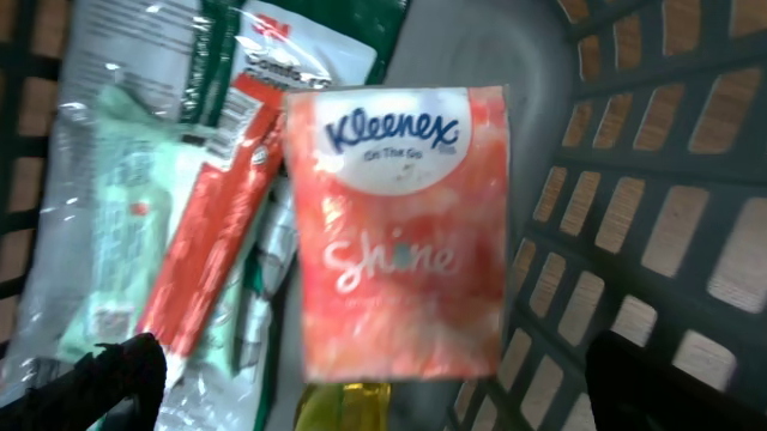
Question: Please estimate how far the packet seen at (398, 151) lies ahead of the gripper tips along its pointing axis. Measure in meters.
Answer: About 0.028 meters along the axis.

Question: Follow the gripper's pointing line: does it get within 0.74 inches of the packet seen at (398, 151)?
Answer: No

